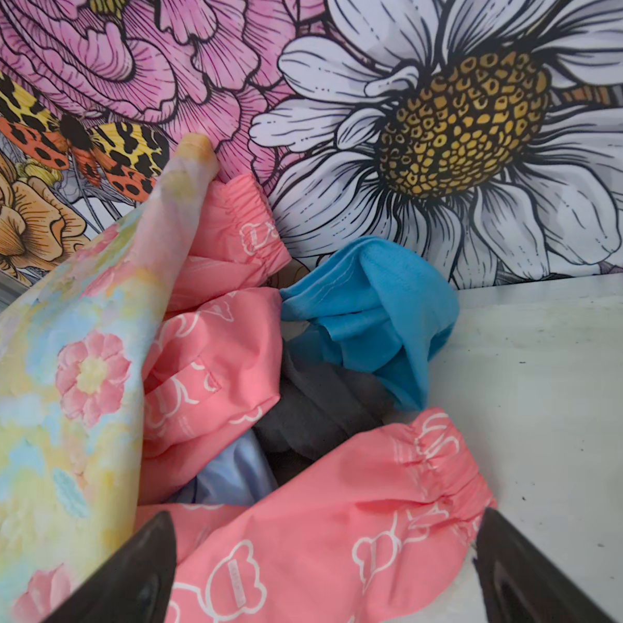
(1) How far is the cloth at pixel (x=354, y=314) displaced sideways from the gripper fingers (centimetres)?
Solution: right by 2.3
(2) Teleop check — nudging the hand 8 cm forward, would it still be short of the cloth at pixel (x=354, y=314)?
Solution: yes
